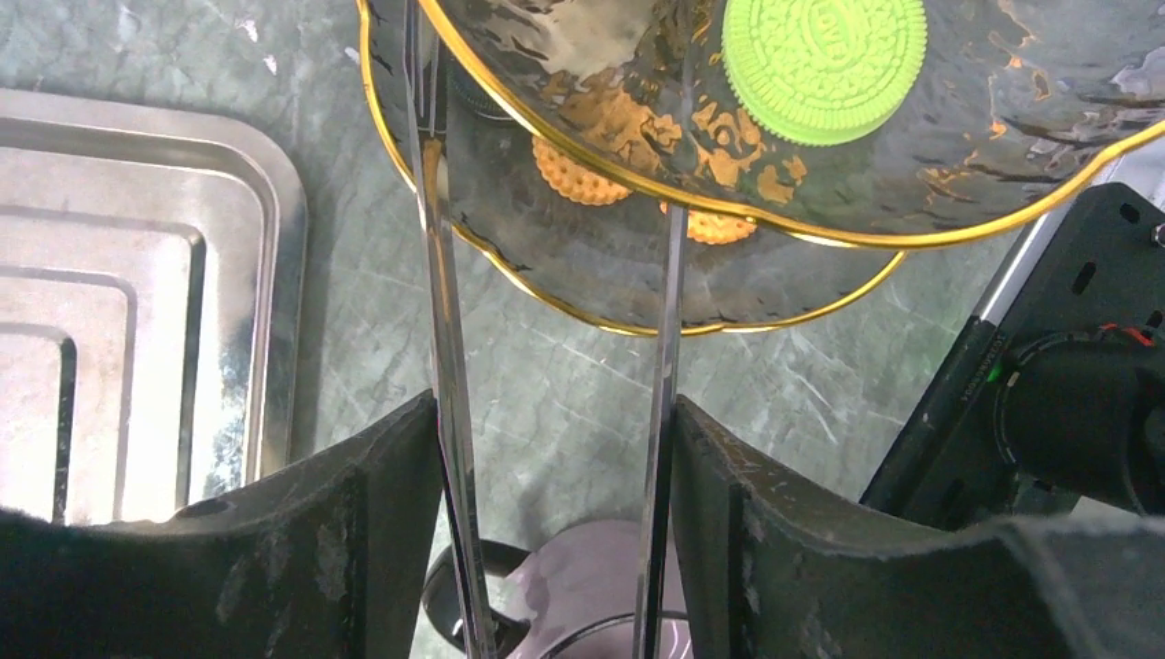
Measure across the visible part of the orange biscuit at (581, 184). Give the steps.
Real span ≈ 3.5 cm
Endpoints: (535, 157), (613, 203)
Span in the image = √((613 − 535)² + (203 − 157)²) = 91 px
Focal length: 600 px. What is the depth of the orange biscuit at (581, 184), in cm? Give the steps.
Depth = focal length × real span ÷ span in the image = 600 × 3.5 ÷ 91 = 23.1 cm
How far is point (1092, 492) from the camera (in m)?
0.217
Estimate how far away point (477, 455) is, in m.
0.243
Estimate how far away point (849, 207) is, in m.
0.115
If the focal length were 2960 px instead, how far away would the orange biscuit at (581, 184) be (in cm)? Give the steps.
Depth = focal length × real span ÷ span in the image = 2960 × 3.5 ÷ 91 = 113.8 cm
